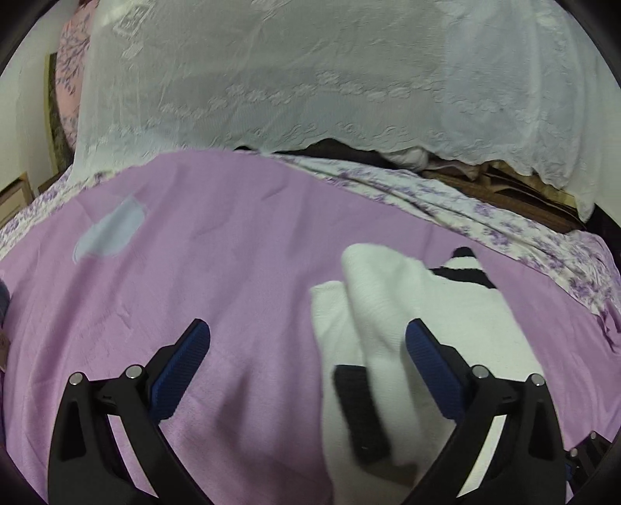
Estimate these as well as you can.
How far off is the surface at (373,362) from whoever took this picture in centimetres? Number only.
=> 12.8
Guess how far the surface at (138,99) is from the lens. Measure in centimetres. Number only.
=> 47.0
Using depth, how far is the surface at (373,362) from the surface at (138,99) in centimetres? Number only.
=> 83.9
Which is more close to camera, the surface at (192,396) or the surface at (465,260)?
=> surface at (192,396)
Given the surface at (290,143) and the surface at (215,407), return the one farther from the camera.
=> surface at (290,143)
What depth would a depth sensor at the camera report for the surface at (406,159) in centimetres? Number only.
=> 52.4
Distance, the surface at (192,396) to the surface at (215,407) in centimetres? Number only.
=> 1.9
